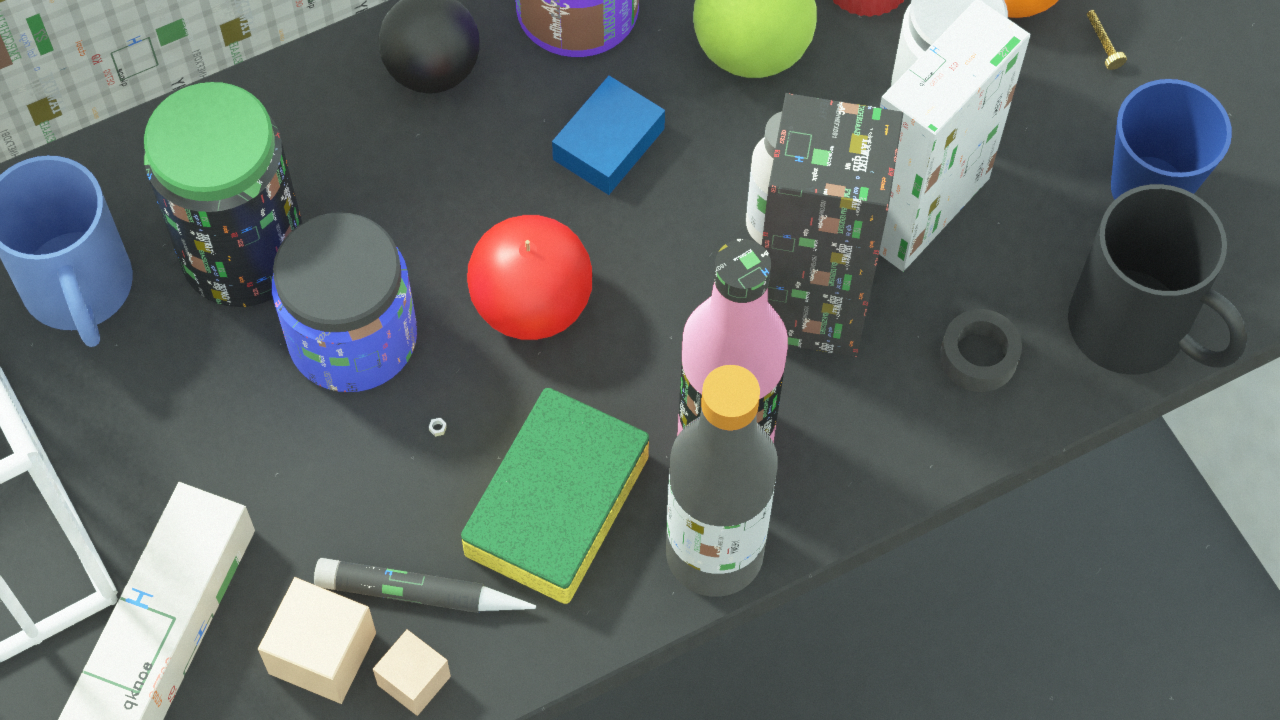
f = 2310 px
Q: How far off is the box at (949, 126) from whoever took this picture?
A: 4.4 feet.
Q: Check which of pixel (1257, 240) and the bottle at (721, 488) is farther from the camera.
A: Pixel (1257, 240).
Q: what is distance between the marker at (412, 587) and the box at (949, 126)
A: 1.4 feet.
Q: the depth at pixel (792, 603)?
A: 7.5 feet.
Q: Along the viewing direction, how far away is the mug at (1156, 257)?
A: 4.8 feet.
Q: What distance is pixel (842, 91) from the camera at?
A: 5.1 feet.
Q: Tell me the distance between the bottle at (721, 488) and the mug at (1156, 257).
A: 1.2 feet.
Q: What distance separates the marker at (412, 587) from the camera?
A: 4.5 feet.
